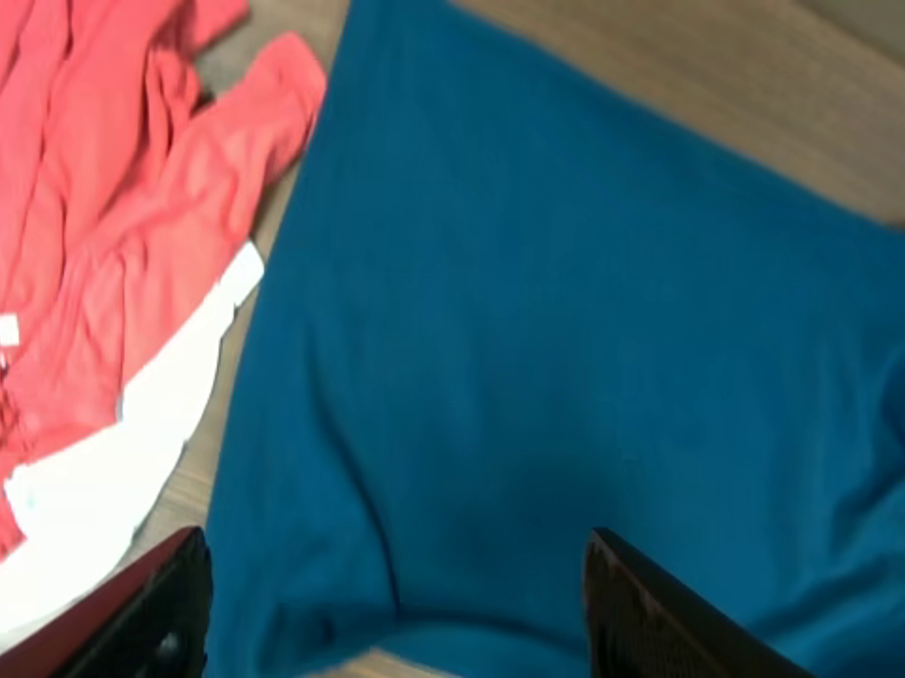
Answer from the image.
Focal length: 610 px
**Question:** Would you say the red garment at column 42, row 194 is less than 20cm from the gripper's fingertips? Yes or no?
**Answer:** no

**Question:** What is the separation between the fingertips and the blue cloth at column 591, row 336? I need it in cm. Roughly is fine. Digits only.
**Answer:** 39

